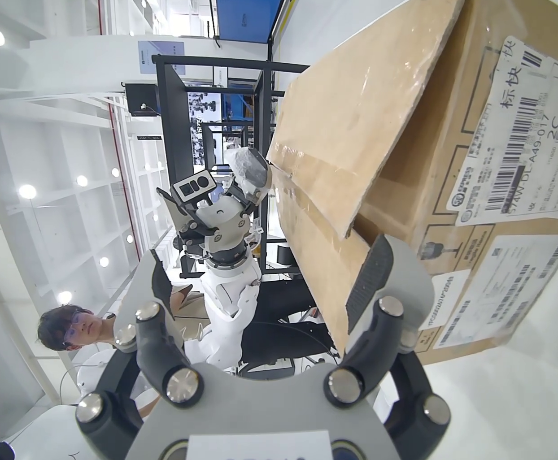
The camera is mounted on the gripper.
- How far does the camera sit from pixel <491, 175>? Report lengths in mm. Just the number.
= 111
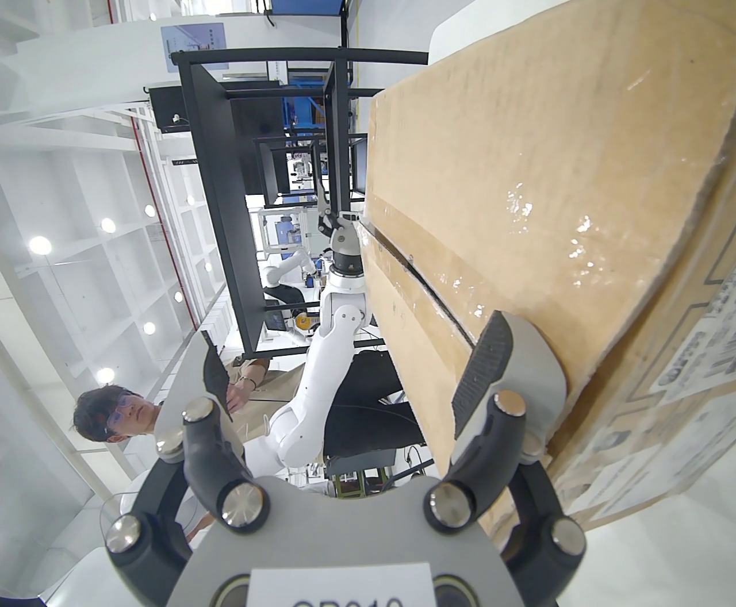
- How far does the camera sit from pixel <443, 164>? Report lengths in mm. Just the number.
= 145
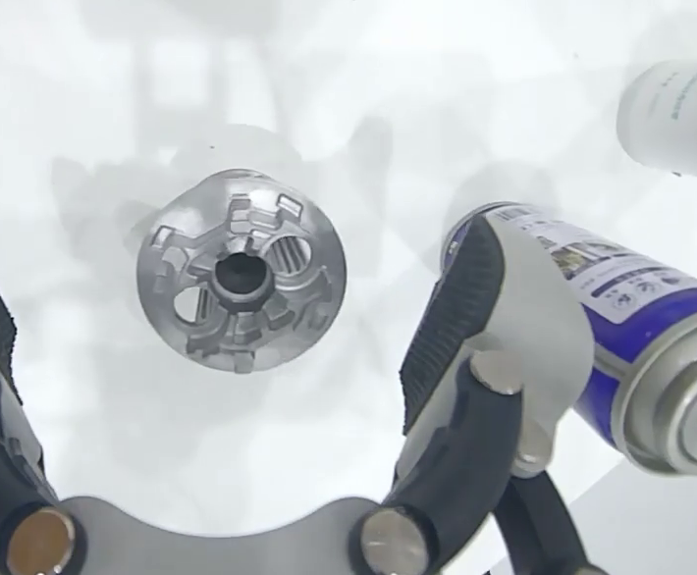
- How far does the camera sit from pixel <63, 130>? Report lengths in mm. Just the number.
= 150
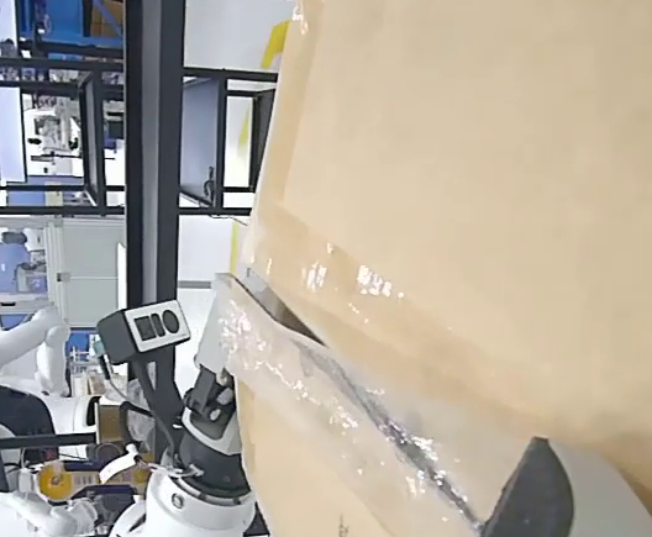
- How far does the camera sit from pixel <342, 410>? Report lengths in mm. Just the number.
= 187
